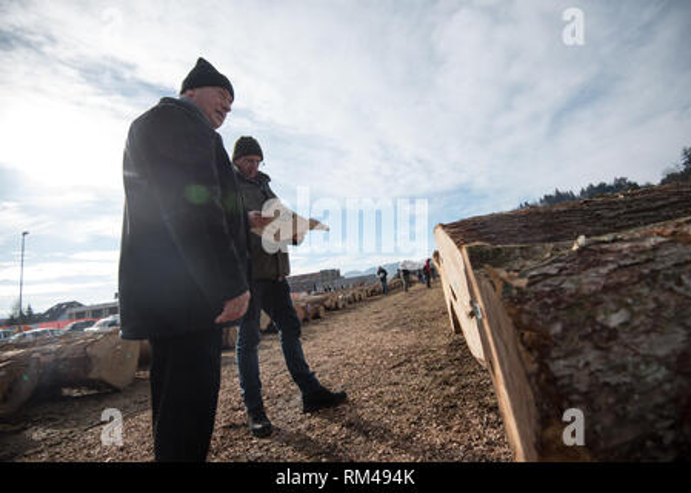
The estimated width of the coat sleeve @ 193,201 is 0.22 meters.
The actual length of the coat sleeve @ 193,201 is close to 0.71 meters.
